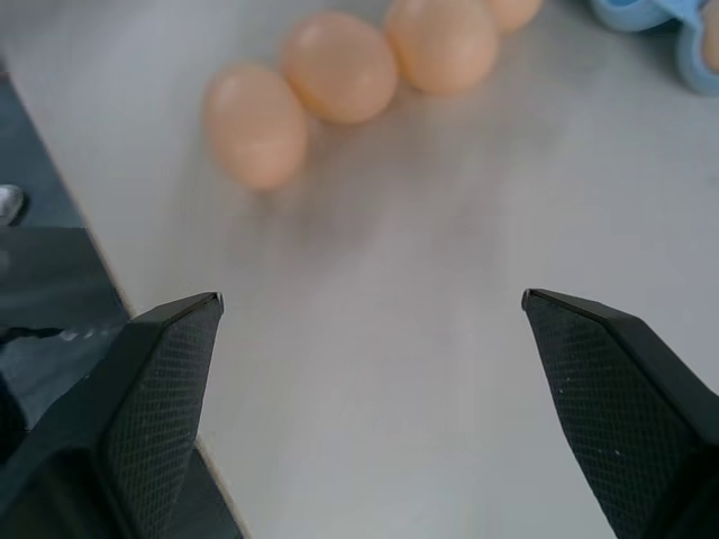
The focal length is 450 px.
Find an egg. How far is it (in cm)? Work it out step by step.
Pixel: (255, 118)
Edges: (219, 73), (289, 178)
Span in the image = √((289 − 219)² + (178 − 73)²) = 126 px
Physical span ≈ 4.7 cm
Distance = focal length × physical span / span in the image = 450 × 4.7 / 126 = 16.8 cm
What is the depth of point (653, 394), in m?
0.062
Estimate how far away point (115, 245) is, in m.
0.181
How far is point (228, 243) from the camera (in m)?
0.176
